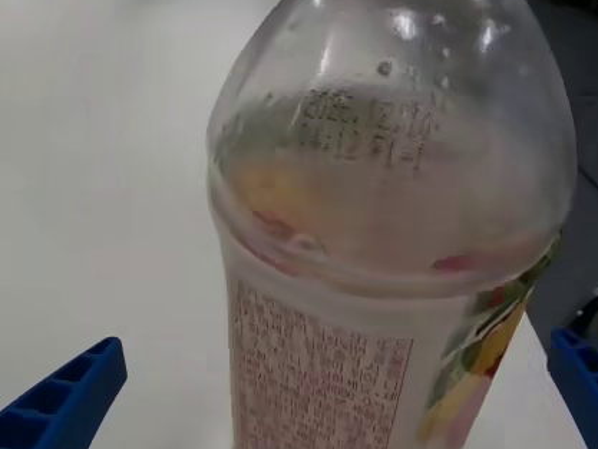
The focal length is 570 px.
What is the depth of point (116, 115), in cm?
37.0
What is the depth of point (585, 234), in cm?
156.2
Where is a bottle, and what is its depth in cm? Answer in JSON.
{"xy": [387, 304], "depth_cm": 8.6}
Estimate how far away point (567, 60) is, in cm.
245.7
